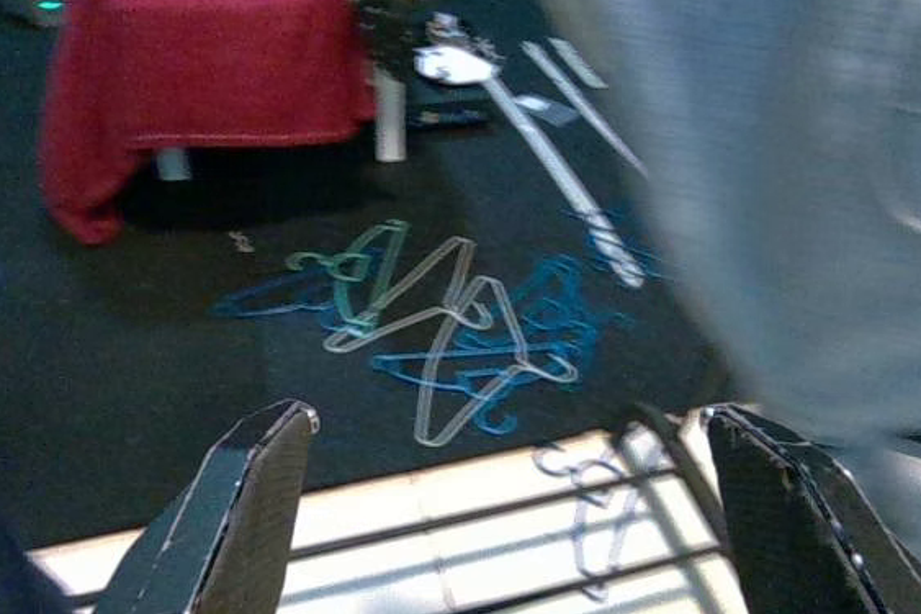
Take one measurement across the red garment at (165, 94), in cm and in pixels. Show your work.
Physical span ~ 53.9 cm
Opposite edges: (48, 94), (370, 94)
Span in pixels = 370 - 48 = 322 px
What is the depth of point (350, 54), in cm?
107.2
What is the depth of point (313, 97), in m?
1.10
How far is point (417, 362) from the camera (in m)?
1.06
